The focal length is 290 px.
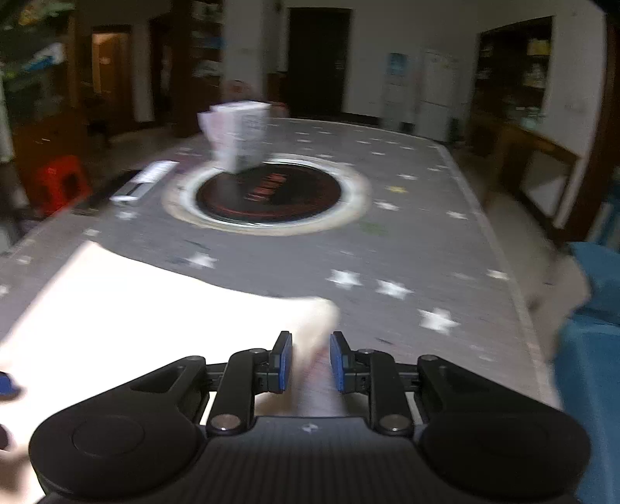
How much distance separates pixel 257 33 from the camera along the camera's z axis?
116.47 inches

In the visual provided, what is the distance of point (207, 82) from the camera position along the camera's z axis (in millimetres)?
3150

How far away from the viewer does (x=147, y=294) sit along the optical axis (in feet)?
0.724

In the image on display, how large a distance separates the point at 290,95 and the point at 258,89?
2.603ft

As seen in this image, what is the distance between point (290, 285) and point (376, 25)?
16.018 ft

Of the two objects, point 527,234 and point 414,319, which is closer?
point 414,319

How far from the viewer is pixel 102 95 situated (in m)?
2.950

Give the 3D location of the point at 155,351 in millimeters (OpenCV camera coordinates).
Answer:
(-110, 60, 179)

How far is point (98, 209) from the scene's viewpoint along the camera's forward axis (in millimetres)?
351

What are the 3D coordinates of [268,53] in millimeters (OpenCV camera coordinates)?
(-606, -3182, 3358)

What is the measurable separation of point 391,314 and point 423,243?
0.129 m

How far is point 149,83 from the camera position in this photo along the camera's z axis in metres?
3.293

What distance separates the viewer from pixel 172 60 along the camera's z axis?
265.1 cm

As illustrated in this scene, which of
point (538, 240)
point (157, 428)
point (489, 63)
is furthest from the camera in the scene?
point (489, 63)

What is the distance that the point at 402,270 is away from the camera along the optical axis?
0.278 meters

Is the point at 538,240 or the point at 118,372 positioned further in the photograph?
the point at 538,240

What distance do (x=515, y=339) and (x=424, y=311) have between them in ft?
0.320

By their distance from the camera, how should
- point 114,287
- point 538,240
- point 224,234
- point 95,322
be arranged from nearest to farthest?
point 95,322 < point 114,287 < point 224,234 < point 538,240

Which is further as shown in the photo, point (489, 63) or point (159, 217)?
point (489, 63)

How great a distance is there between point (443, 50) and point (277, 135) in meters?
4.413

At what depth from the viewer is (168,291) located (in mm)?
225

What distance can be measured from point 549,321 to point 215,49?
4.531m

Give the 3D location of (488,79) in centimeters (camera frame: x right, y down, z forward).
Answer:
(261.4, -276.6, 291.1)
